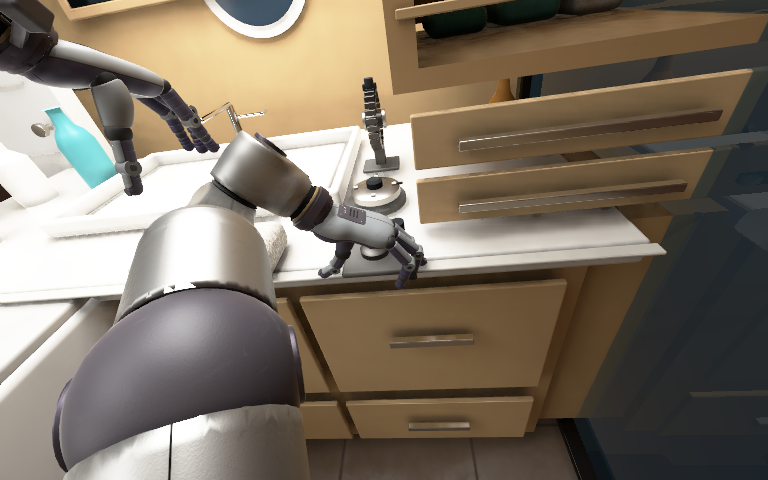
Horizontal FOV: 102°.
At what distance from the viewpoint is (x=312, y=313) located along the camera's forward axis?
0.672m

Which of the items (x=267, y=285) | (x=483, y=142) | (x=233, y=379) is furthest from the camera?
(x=483, y=142)

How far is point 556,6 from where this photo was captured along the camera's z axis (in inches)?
26.57

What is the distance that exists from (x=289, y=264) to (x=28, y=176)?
1.061 metres

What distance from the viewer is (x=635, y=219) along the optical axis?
58.0 cm

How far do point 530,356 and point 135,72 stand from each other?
2.811 feet

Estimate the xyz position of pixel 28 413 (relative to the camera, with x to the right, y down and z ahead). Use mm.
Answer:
(-592, 289, 523)

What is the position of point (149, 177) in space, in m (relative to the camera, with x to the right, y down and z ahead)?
(-0.781, -0.208, 1.046)

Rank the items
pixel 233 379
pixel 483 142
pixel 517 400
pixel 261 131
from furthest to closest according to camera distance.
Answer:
1. pixel 261 131
2. pixel 517 400
3. pixel 483 142
4. pixel 233 379

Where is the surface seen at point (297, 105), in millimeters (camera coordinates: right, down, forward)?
(-398, -619, 1445)

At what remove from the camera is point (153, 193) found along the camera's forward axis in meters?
0.927

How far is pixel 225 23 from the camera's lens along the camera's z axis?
49.27 inches

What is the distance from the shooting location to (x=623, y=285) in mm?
681

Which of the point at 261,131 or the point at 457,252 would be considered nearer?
the point at 457,252

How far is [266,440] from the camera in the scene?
0.387 feet

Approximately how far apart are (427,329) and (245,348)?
59.7 cm

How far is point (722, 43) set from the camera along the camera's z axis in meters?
0.413

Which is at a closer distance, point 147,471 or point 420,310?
point 147,471

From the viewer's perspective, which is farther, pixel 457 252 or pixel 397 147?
pixel 397 147

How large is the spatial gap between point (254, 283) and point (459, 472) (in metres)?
1.162

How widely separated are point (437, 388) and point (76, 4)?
1902mm

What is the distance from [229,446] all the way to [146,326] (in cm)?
5.7

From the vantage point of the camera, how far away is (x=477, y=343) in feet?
2.327
